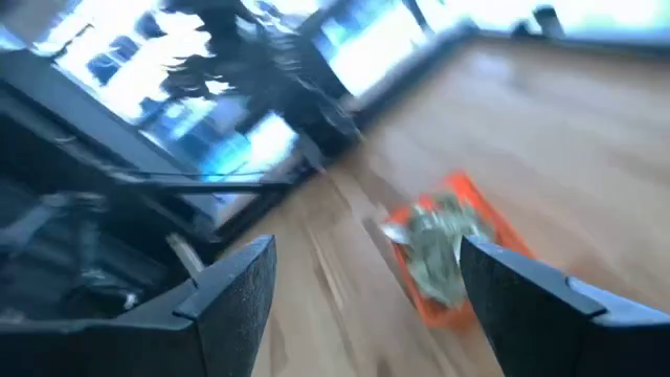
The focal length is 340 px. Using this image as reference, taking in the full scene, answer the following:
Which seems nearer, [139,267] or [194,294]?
[194,294]

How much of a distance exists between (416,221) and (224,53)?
1.067ft

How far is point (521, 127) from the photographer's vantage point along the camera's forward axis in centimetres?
43.9

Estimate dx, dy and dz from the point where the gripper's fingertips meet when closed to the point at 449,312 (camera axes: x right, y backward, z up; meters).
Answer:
(0.094, -0.212, -0.097)

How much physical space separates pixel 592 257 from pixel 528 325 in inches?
11.69

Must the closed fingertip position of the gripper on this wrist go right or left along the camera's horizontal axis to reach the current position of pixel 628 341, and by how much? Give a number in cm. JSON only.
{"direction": "right", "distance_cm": 3.4}

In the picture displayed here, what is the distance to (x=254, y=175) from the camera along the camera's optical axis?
0.691m

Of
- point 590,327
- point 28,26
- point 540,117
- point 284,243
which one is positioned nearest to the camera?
point 590,327

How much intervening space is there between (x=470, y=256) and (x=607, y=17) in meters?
0.542

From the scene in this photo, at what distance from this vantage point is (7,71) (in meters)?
1.318

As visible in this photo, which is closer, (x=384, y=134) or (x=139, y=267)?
(x=384, y=134)

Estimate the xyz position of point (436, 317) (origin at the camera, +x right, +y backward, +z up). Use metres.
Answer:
(0.087, -0.307, -0.116)

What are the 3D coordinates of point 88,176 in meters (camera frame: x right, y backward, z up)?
(-0.420, -0.564, 0.023)

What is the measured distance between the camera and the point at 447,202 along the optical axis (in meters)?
0.369

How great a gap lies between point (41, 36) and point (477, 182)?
73.62 inches

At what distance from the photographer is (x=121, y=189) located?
1.885 ft

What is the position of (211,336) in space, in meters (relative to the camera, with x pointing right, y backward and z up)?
(-0.024, -0.065, -0.028)

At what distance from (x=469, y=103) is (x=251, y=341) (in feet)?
1.729

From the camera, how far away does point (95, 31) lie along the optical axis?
1629 millimetres

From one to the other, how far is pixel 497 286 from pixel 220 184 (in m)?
0.608

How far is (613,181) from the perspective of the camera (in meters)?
0.330

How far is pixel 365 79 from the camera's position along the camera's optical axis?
740mm

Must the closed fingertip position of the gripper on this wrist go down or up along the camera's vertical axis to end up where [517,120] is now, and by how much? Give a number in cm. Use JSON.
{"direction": "up", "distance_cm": 11.0}

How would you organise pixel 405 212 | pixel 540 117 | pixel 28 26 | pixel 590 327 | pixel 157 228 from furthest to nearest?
pixel 28 26, pixel 157 228, pixel 540 117, pixel 405 212, pixel 590 327

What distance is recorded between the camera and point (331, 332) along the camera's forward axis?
42.5cm

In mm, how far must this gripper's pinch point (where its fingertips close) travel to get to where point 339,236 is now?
419

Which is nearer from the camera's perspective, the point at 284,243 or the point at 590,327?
the point at 590,327
